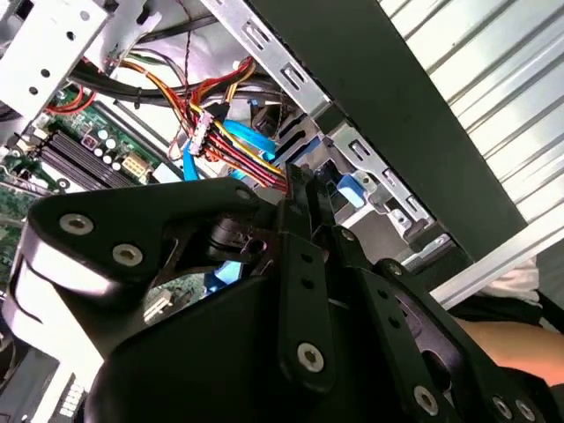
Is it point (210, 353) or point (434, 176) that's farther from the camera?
Point (434, 176)

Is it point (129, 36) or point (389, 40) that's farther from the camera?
Point (129, 36)

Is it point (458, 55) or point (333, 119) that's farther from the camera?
Point (458, 55)

